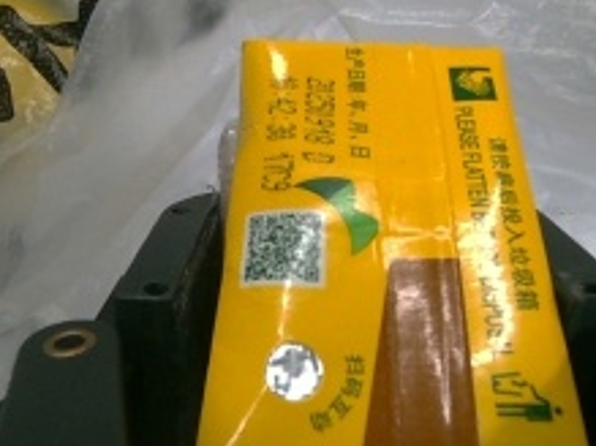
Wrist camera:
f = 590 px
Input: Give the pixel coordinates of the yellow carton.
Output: (382, 289)
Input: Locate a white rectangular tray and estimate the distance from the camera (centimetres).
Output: I can't see the white rectangular tray here.
